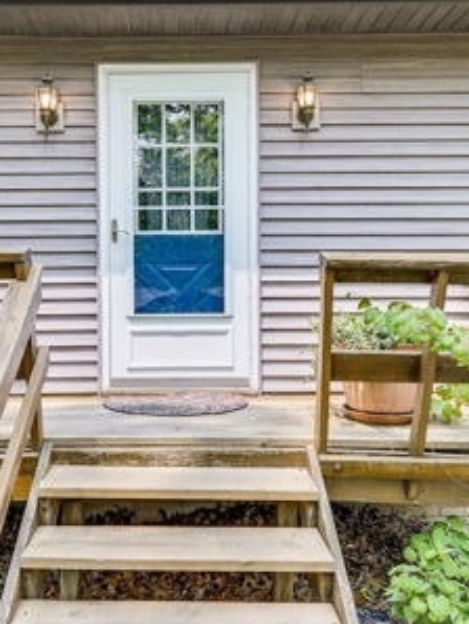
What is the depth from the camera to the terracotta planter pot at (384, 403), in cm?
280.9
